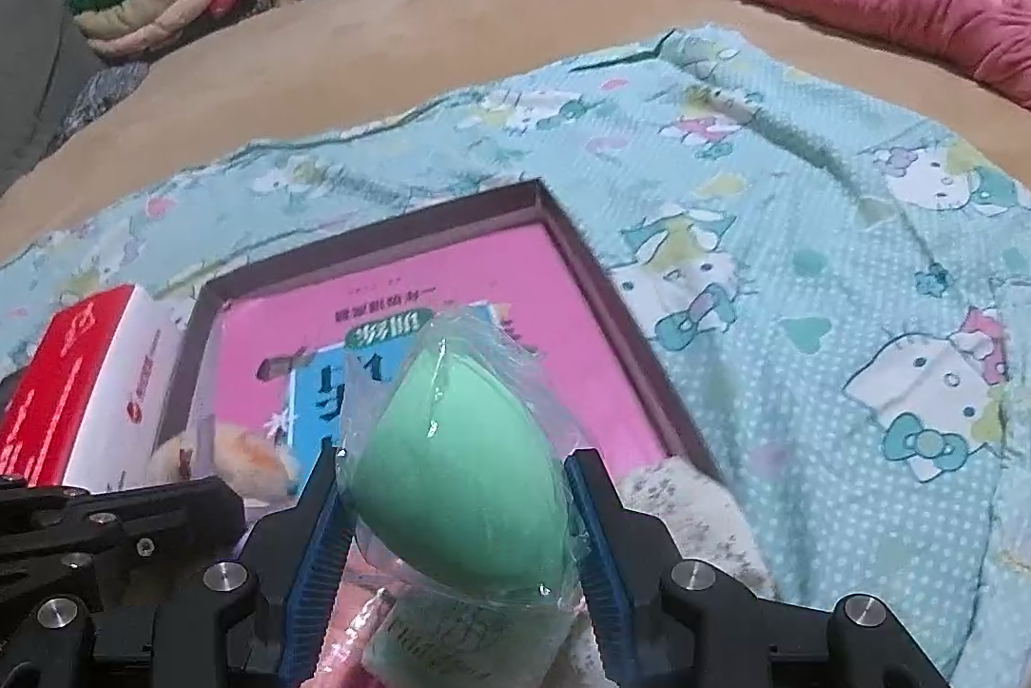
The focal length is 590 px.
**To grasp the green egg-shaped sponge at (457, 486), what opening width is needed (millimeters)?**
41 mm.

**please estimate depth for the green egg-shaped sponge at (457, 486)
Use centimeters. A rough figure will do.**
10 cm.

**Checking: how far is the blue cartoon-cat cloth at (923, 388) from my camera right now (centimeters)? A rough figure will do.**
20 cm.

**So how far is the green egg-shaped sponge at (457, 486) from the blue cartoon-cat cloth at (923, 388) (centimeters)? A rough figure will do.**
23 cm.

